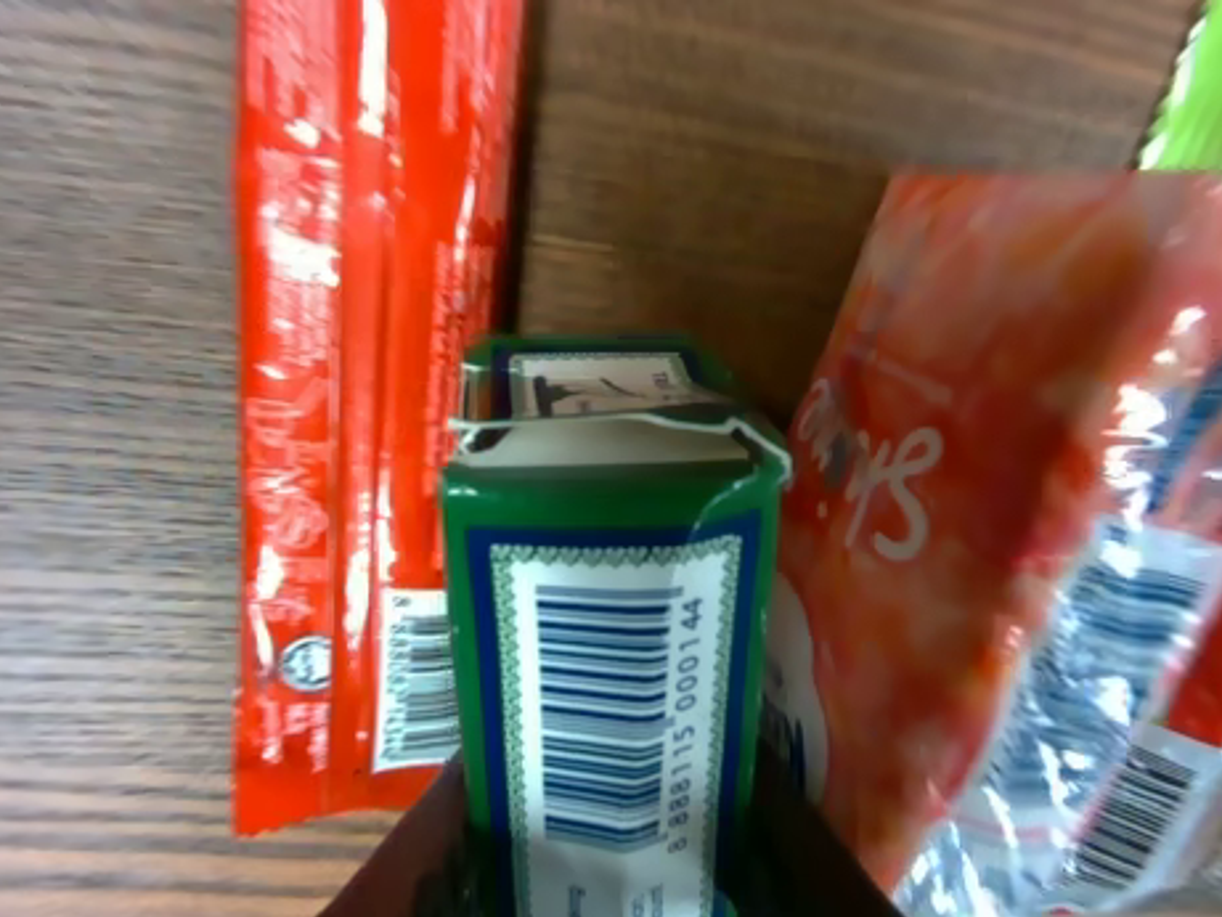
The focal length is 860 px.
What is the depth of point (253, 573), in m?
0.11
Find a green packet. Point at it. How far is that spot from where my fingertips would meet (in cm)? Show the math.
Where the fingertips would meet: pixel (611, 783), depth ≈ 9.5 cm
Green packet: pixel (613, 475), depth ≈ 5.9 cm
Ahead = object depth - fingertip depth = 5.9 - 9.5 = -3.6 cm
Right of the fingertips ≈ 0.0 cm
Down from the fingertips ≈ -3.4 cm
Straight-line distance = √(ahead² + right² + down²) = √((-3.6)² + 0.0² + (-3.4)²) = 5.0 cm
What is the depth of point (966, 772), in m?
0.08
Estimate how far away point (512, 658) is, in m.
0.06
